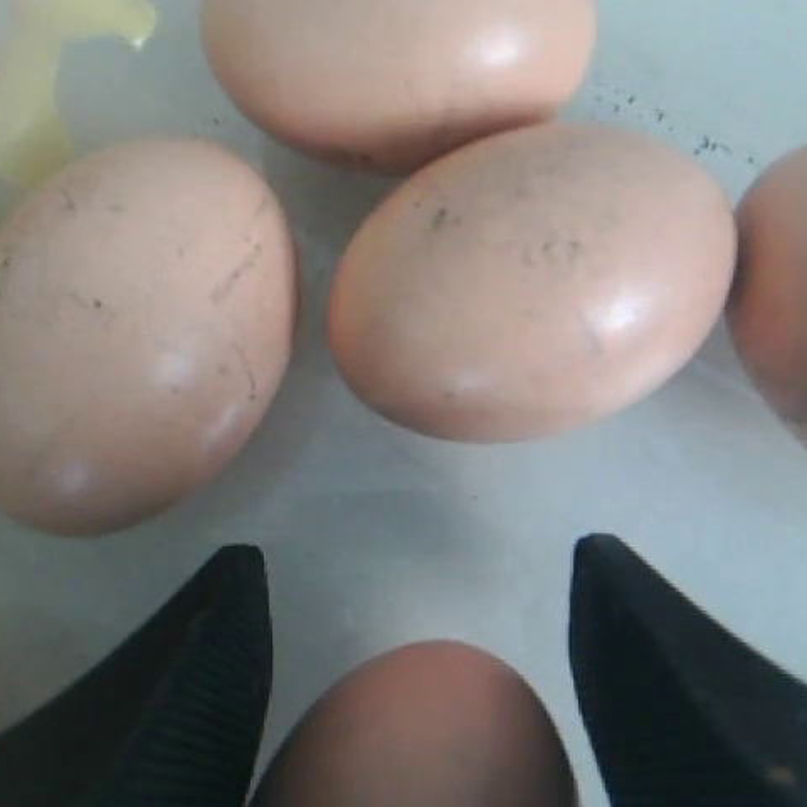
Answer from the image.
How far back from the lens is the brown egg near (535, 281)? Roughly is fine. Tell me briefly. Roughly 99 mm from the viewpoint.
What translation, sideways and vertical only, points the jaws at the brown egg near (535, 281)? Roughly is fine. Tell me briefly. Shift 14 mm right and 49 mm up.
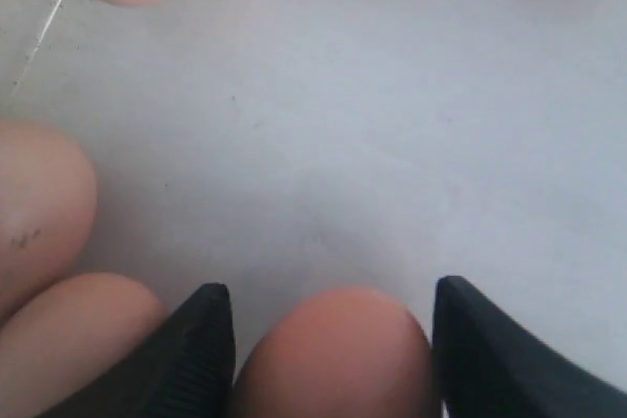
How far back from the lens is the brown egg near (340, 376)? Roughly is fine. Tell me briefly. Roughly 94 mm from the viewpoint.
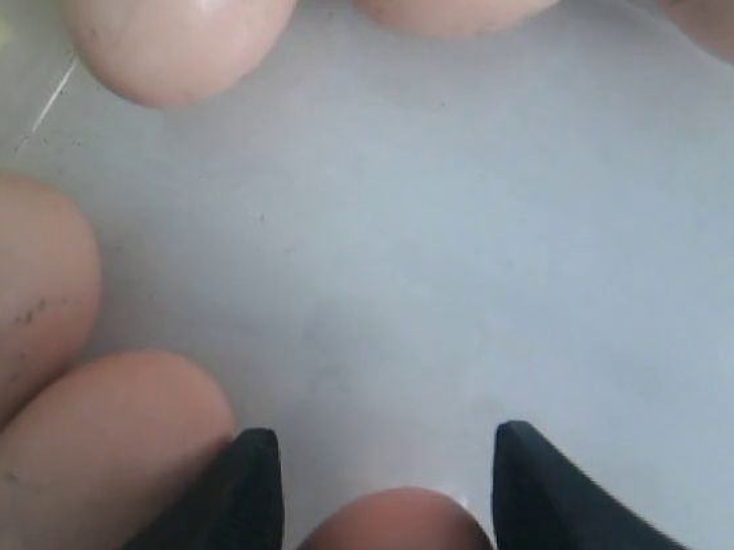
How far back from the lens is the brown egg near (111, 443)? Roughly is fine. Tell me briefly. Roughly 101 mm from the viewpoint.
